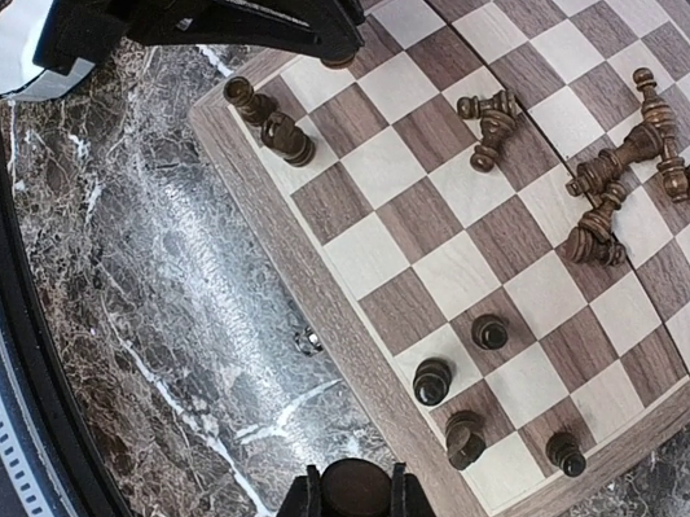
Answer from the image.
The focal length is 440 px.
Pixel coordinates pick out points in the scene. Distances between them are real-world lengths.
Straight-line distance, the spot at 126,425 to the spot at 605,340: 28.2 centimeters.
From where the picture was taken, the spot at 367,455 is about 22.1 centimeters away.
Seen from the camera, the spot at 23,106 lies at a depth of 29.7 centimeters.
